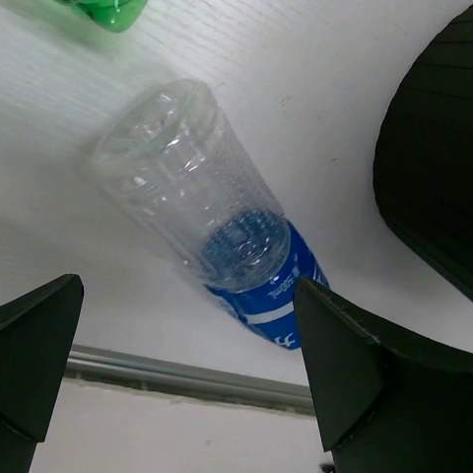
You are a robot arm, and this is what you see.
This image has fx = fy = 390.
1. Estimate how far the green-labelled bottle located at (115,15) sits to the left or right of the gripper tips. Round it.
Maybe 3cm to the left.
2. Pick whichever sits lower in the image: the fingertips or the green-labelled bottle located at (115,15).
The fingertips are lower in the image.
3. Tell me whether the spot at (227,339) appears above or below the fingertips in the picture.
The spot at (227,339) appears below the fingertips in the picture.
